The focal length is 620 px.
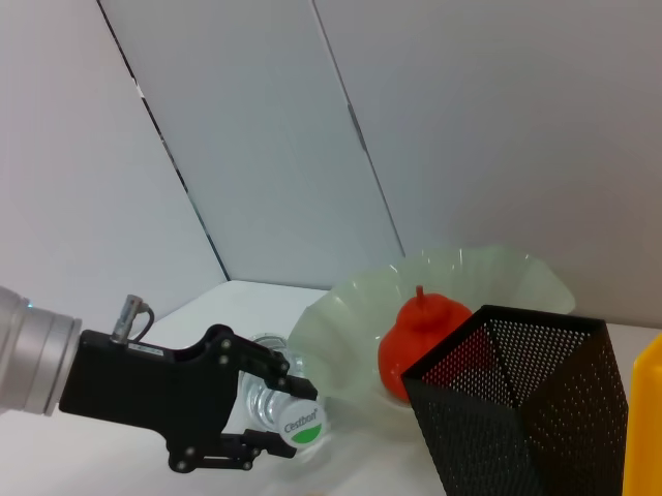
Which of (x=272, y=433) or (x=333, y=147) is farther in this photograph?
(x=333, y=147)

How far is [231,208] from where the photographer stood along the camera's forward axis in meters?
0.862

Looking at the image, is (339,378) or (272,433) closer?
(272,433)

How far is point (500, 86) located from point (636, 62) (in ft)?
0.328

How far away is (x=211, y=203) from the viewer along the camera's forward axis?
2.941 feet

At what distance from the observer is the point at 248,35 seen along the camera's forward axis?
652 millimetres

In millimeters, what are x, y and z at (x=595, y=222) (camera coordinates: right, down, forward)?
(190, -20, 467)

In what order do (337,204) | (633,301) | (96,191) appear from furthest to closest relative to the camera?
(96,191)
(337,204)
(633,301)

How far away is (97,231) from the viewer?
0.858 m

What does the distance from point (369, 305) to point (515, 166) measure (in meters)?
0.177

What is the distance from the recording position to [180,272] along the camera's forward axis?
933 millimetres

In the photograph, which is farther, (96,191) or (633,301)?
(96,191)

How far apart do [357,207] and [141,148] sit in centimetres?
38.8

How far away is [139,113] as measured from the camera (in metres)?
0.884

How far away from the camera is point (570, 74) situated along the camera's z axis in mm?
426

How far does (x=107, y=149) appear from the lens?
0.859 meters

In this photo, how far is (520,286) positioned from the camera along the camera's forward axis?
20.16 inches

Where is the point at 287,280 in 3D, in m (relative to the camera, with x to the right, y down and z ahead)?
(-0.069, 0.042, 0.849)

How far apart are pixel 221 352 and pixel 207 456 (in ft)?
0.225

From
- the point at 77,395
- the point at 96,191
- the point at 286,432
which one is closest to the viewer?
the point at 77,395

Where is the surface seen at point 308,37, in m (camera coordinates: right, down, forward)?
(-0.027, -0.199, 0.591)

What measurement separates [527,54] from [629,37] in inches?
2.79

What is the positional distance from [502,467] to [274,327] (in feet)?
1.559
